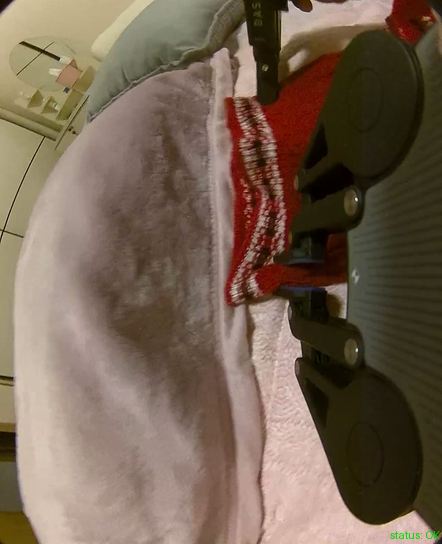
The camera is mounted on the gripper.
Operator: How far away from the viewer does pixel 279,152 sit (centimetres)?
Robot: 15.0 centimetres.
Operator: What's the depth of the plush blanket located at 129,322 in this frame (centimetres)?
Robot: 11.8 centimetres.
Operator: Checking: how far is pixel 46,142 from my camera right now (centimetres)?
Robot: 127.0 centimetres.
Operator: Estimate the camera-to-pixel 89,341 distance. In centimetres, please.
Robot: 10.6 centimetres.
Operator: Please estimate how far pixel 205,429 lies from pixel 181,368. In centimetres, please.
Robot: 3.4 centimetres.
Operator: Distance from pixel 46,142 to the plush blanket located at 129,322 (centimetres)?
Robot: 188.1 centimetres.
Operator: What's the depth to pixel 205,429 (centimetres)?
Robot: 11.0 centimetres.
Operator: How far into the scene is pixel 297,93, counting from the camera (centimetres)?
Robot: 15.4 centimetres.
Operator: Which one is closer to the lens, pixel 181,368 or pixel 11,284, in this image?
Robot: Pixel 181,368.
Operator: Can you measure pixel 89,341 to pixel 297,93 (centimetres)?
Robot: 21.5 centimetres.
